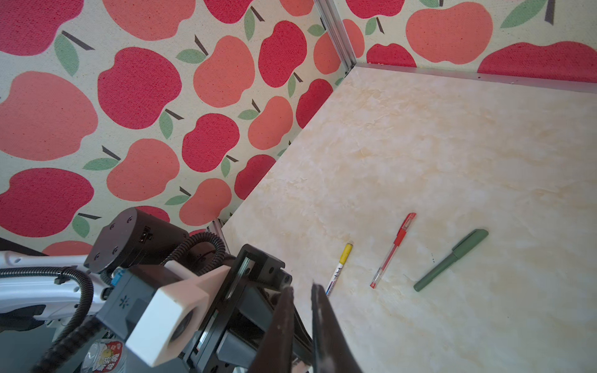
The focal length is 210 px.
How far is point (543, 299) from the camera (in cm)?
26.7
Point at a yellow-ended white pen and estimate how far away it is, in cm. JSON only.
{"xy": [349, 245], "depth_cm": 43.1}
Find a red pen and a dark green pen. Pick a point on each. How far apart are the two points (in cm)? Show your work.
Red pen: at (411, 215), depth ≈ 39.5 cm
Dark green pen: at (477, 235), depth ≈ 32.7 cm
Gap across the image ≈ 7.0 cm
Depth gap = 39.5 - 32.7 = 6.8 cm
Distance = √(gap across the image² + depth gap²) = √(7.0² + 6.8²) = 9.8 cm
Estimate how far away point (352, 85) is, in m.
0.687
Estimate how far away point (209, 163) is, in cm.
66.2
